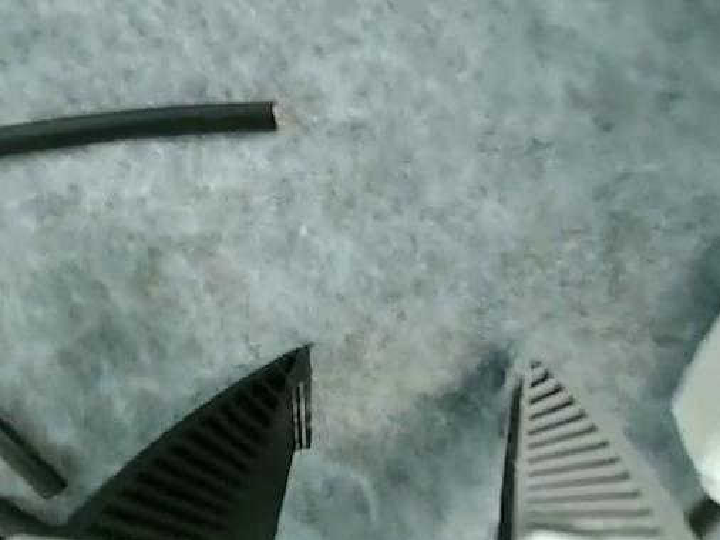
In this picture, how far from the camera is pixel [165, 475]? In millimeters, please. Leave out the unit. 91
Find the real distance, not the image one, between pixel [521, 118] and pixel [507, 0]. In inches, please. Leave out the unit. 0.7
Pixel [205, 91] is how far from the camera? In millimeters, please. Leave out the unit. 102
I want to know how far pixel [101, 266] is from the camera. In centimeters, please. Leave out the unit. 11.4
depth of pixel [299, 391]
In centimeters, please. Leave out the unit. 11.8
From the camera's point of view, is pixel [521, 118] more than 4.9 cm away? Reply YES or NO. YES
